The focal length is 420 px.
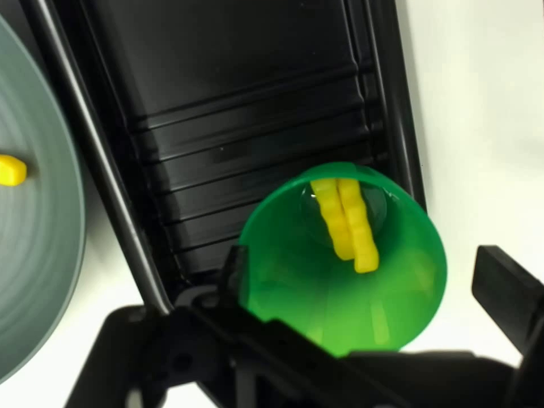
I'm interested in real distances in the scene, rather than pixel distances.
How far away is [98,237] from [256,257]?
107 mm

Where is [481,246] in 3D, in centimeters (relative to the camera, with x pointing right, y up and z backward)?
(7.7, -1.6, -15.0)

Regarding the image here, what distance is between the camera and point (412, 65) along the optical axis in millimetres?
220

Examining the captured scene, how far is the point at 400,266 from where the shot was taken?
0.187 metres

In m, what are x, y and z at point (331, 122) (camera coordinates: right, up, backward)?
(0.032, 0.044, -0.222)

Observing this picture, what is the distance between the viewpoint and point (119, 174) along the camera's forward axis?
20.1cm

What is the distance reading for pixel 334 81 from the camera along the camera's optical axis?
21.6cm

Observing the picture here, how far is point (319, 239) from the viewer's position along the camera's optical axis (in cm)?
22.5

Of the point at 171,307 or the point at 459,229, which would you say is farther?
the point at 459,229

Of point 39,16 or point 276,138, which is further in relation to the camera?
point 276,138

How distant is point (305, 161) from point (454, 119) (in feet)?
0.284

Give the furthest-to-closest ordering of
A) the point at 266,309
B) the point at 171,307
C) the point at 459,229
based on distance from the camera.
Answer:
the point at 459,229, the point at 171,307, the point at 266,309

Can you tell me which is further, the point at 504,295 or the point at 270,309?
the point at 270,309

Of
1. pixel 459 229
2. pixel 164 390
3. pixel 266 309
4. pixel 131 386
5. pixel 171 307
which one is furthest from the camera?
pixel 459 229

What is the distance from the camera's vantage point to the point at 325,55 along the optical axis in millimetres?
212

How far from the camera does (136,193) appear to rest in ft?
0.705

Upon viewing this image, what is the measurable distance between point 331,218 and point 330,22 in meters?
0.098

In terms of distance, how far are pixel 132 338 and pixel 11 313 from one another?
0.565 ft

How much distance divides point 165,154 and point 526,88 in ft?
0.658

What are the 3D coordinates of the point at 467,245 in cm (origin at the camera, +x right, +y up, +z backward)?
(11.9, -2.5, -25.2)

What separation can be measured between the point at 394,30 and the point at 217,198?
4.82 inches

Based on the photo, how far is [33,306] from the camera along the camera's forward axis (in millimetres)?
223

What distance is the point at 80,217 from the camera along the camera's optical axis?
194 mm
